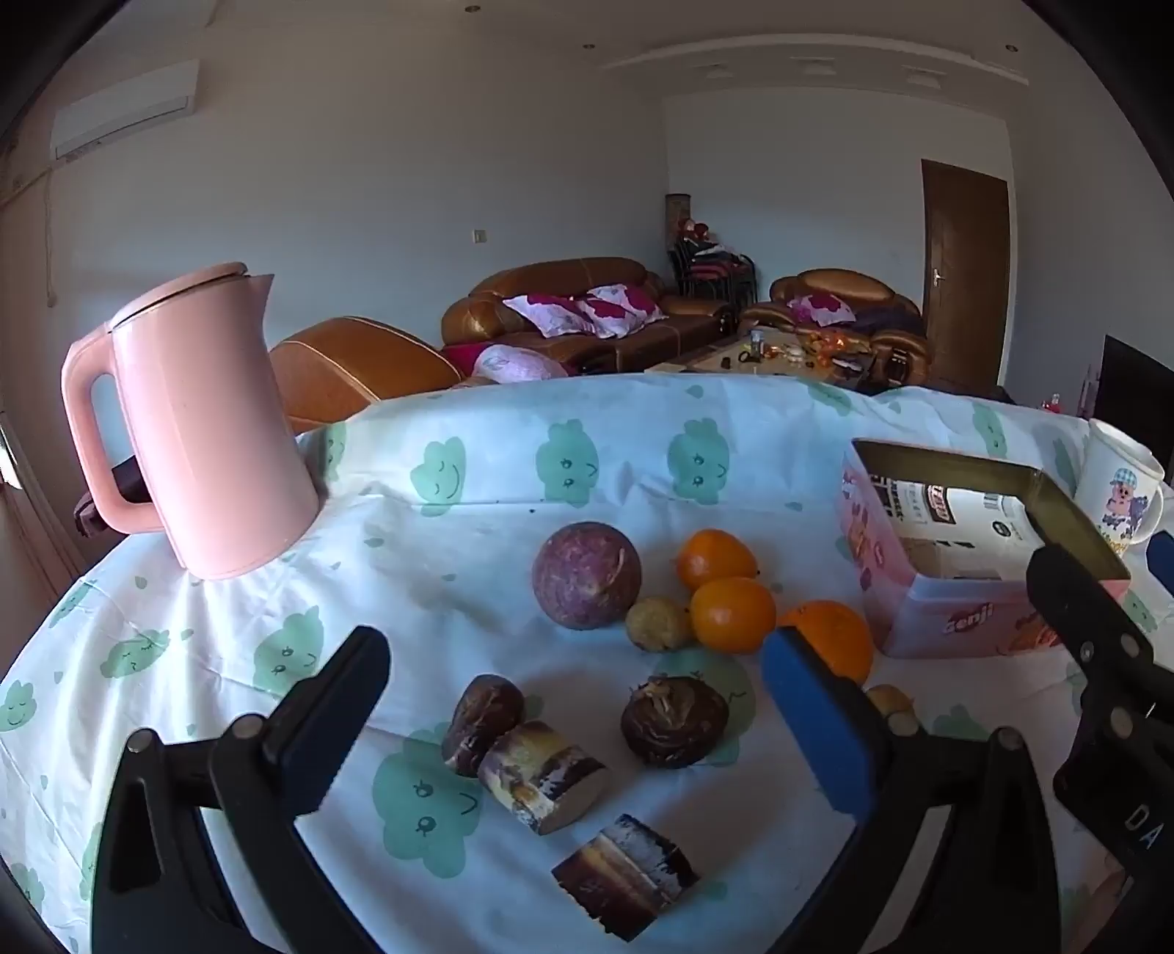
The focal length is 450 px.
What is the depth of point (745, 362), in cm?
172.9
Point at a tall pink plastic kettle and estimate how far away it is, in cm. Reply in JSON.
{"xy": [221, 494], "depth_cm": 24.4}
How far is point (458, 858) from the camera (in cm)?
11.5
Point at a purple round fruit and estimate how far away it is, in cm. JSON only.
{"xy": [585, 574], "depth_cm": 18.6}
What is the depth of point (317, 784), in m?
0.06
